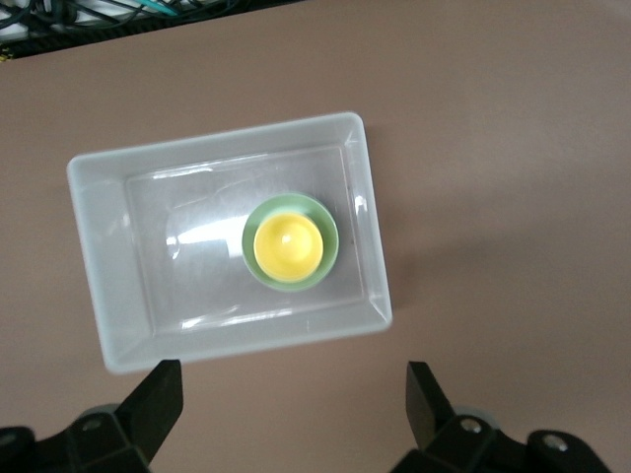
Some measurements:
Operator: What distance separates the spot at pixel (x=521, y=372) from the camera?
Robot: 52.6 cm
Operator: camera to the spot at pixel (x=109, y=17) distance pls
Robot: 47.3 cm
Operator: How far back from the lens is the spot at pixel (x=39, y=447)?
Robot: 10.2 cm
